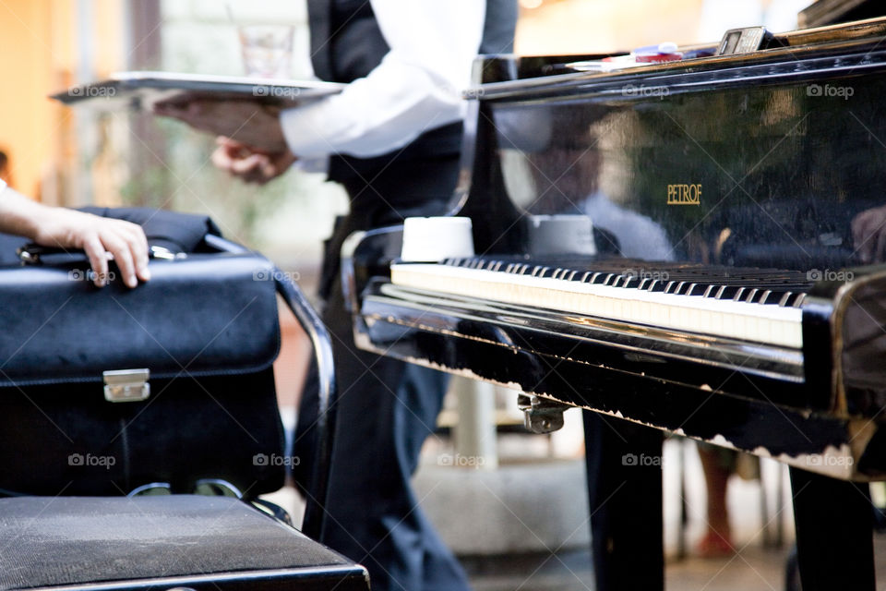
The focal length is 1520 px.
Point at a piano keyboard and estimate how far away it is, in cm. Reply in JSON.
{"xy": [635, 295], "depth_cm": 292.5}
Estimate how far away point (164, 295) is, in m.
3.295
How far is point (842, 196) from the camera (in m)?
2.951
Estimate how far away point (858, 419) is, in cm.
244.5
